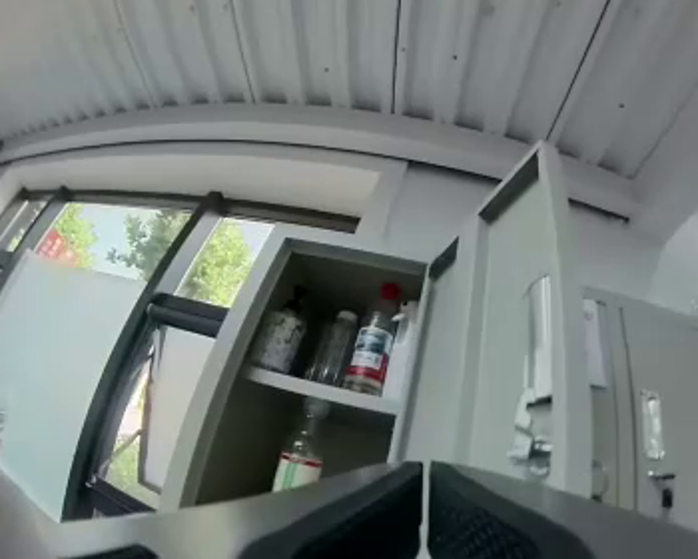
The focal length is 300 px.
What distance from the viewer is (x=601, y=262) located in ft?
3.192

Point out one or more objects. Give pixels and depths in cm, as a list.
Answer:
- door [507, 324]: 21.7 cm

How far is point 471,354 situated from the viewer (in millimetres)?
245

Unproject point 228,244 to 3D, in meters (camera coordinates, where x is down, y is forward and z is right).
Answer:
(-0.190, 1.634, -0.647)

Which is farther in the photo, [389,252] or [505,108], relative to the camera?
[505,108]

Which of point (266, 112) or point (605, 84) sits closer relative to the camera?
point (605, 84)

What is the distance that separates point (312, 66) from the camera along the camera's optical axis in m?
1.294

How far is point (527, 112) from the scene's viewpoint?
3.612 ft

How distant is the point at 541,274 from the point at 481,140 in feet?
4.153

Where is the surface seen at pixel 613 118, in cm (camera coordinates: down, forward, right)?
(-74.8, 91.8, 107.8)

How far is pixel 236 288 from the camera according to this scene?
4.830ft

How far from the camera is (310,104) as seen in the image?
4.732 feet

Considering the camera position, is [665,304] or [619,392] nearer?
[619,392]

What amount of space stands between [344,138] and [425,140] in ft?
1.178

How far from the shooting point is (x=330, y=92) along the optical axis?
1.375 m

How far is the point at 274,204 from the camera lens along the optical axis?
1.656 m

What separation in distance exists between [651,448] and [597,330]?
20.0 centimetres

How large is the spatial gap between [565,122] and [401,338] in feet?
4.178
